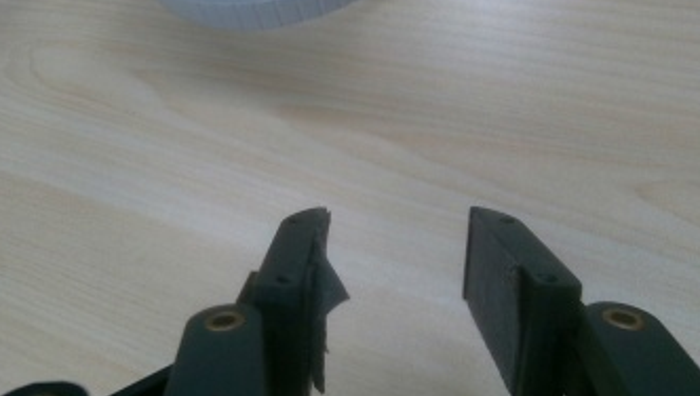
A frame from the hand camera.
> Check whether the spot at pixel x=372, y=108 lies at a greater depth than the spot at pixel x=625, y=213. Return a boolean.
True
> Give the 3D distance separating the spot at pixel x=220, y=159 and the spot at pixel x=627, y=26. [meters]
0.182 m.
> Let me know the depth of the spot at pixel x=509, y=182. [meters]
0.169 m.
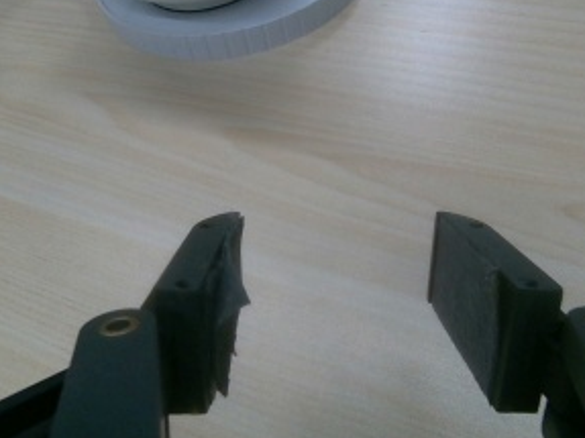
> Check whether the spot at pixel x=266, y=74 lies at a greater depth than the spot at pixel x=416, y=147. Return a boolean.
True
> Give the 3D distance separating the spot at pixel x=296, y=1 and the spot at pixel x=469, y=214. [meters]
0.144 m.
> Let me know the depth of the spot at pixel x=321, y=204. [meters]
0.177 m.
